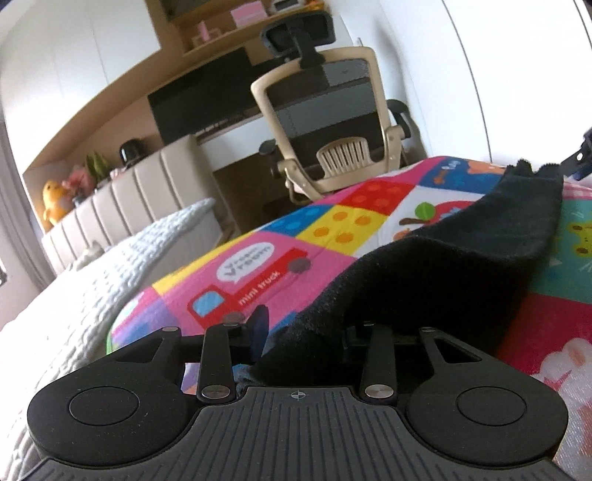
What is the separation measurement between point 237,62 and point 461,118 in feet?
4.409

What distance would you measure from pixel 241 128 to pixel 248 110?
0.344 metres

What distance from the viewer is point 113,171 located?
1.364m

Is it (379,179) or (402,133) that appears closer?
(379,179)

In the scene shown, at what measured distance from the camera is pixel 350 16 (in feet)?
3.211

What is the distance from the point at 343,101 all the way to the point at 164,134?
1.155m

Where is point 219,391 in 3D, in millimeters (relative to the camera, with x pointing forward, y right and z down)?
(62, -20, 36)

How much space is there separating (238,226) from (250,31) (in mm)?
1195

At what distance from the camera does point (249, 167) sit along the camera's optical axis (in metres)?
1.613

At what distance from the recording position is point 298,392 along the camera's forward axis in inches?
2.44

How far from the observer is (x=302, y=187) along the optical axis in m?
1.006

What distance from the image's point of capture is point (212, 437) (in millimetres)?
45

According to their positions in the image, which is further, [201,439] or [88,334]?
[88,334]

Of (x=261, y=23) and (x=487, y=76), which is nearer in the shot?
(x=487, y=76)

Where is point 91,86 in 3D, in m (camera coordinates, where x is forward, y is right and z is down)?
(1.058, -1.172, -0.914)

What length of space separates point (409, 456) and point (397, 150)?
1.041 meters

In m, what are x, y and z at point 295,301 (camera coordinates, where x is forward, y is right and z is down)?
(0.285, -0.003, 0.056)

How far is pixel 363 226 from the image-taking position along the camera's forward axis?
0.367 metres

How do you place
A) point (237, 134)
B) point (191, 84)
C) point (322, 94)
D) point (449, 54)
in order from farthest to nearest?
point (191, 84)
point (237, 134)
point (322, 94)
point (449, 54)

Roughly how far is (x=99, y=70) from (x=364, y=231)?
167.6cm

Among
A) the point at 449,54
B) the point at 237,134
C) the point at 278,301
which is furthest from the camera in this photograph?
the point at 237,134

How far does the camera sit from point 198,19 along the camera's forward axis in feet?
4.192

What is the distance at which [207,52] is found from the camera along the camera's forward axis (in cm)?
134.5
